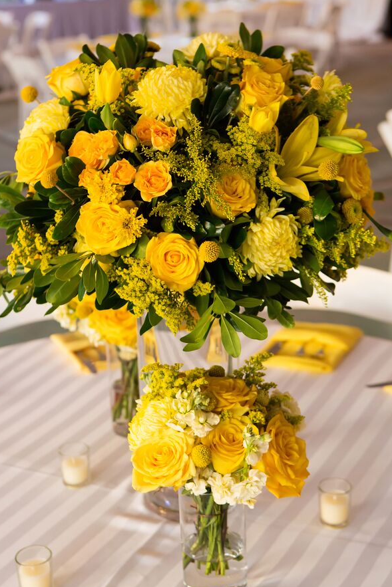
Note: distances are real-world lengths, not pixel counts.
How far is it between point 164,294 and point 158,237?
79 mm

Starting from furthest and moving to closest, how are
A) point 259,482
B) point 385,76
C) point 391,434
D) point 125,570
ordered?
point 385,76 > point 391,434 > point 125,570 > point 259,482

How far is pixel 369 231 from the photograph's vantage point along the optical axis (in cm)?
116

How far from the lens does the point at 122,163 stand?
1.08 meters

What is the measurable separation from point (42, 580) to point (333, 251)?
2.18 feet

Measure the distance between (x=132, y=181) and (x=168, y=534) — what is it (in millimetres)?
655

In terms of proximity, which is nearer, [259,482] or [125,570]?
[259,482]

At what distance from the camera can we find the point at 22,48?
8.73 meters

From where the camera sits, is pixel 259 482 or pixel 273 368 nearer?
pixel 259 482

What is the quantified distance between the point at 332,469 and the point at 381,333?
2097mm

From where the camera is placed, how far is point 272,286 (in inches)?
47.1

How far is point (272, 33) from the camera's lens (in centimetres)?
862

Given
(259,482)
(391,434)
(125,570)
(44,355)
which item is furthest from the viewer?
(44,355)

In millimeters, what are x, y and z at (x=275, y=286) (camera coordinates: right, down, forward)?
(115, -10, 1198)

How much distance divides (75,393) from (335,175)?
99cm

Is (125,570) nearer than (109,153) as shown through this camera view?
No

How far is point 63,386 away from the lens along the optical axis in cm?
192

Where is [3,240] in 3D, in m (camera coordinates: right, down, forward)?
(-1.15, -0.32, 4.93)

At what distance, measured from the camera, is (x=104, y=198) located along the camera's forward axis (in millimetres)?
1075

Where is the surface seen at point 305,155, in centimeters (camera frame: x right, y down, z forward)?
(15, -19, 113)

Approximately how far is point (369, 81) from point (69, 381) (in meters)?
8.49

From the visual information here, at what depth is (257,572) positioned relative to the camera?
1.33 m

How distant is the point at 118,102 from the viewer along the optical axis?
1174 millimetres
